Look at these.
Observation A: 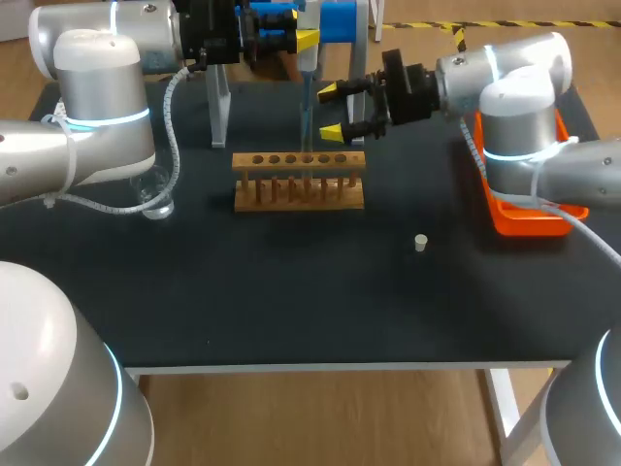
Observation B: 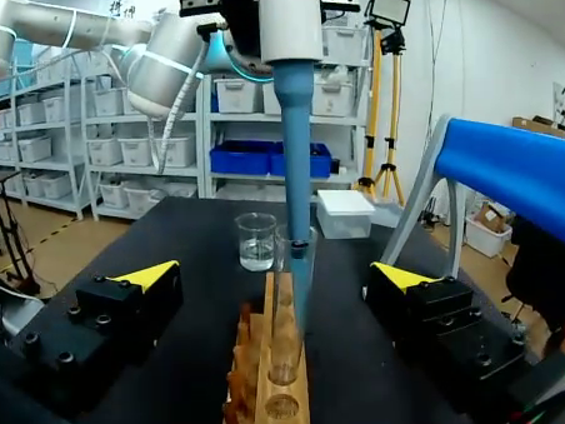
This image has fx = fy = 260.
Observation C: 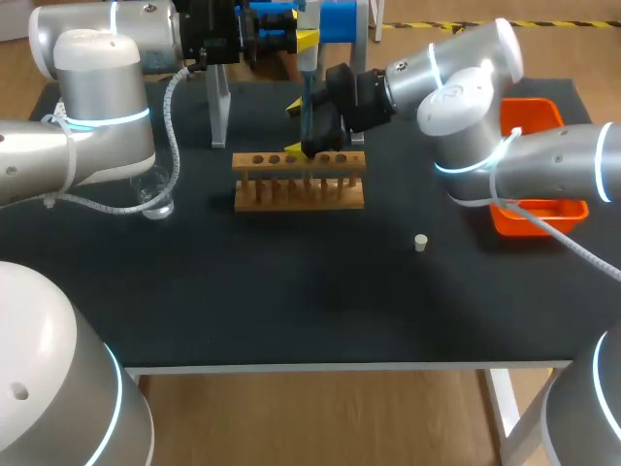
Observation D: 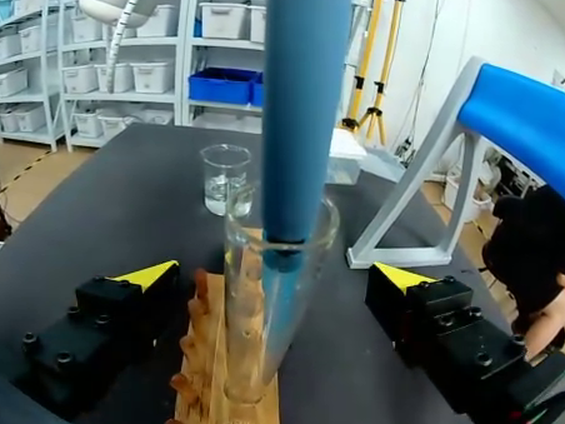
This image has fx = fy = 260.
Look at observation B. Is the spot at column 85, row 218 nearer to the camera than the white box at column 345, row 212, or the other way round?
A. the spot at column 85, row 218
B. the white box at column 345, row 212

B.

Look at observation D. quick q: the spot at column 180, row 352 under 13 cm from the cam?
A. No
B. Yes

A.

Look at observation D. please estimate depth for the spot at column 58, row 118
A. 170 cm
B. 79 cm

A.

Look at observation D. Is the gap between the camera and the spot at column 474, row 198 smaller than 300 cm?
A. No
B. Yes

B.

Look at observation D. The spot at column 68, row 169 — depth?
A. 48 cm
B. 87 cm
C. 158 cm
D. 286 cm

C.

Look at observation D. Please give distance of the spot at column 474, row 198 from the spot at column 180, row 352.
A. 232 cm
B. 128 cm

A.

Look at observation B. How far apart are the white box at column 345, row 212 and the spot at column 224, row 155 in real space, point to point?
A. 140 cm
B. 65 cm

A.

